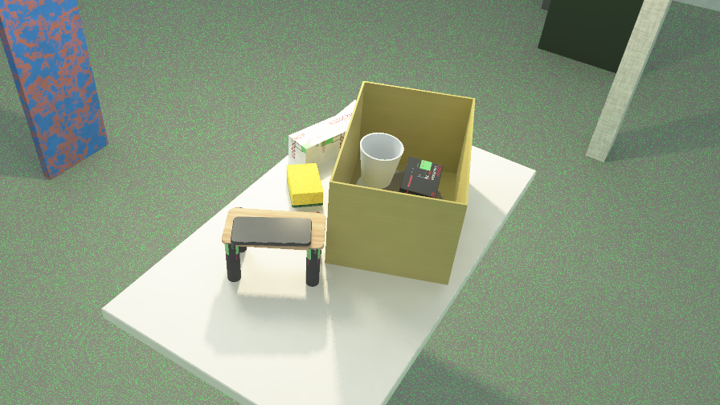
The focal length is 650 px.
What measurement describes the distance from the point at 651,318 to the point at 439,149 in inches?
46.17

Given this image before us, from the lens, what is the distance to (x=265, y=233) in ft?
4.085

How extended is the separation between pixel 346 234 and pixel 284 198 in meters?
0.265

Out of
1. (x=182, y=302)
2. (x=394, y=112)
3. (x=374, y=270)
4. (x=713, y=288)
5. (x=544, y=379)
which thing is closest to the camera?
(x=182, y=302)

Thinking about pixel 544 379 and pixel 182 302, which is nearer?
pixel 182 302

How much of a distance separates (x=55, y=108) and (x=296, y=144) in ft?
4.366

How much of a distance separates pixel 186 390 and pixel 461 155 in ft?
3.476

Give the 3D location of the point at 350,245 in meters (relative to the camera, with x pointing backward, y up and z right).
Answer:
(-1.309, -0.087, -0.019)

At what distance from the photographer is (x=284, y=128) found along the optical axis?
115.15 inches

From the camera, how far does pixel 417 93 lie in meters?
1.488

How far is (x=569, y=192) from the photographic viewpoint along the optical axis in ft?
8.953

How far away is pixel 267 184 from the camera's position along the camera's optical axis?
153.2cm

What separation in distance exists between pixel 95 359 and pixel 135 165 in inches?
37.34

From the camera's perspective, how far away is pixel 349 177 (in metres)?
1.527

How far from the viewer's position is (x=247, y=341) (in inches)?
46.90

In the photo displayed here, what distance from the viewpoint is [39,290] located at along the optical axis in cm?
212.8

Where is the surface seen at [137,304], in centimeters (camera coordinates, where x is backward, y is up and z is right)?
(-123.6, -19.6, -42.6)

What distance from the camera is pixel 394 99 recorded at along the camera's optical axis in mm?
1508

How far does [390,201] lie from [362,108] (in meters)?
0.395

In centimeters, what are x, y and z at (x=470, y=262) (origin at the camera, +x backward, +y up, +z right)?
(-138.9, -12.9, 23.7)

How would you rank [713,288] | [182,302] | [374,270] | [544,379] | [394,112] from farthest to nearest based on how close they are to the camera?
[713,288] > [544,379] > [394,112] > [374,270] > [182,302]
